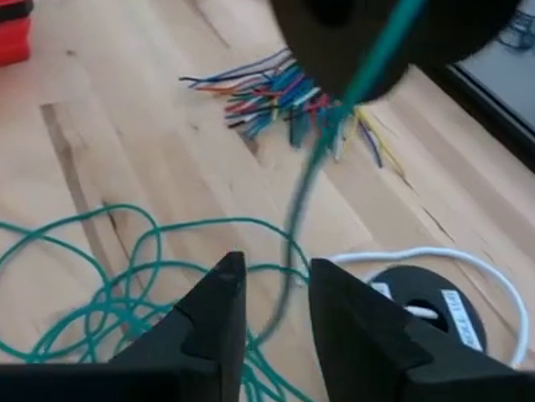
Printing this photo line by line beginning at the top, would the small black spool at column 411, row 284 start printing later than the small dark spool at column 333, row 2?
yes

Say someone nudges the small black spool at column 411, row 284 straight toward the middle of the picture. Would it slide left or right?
left

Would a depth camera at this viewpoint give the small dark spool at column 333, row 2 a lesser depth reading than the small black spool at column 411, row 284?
yes

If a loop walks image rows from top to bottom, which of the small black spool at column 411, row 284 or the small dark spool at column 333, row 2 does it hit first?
the small dark spool

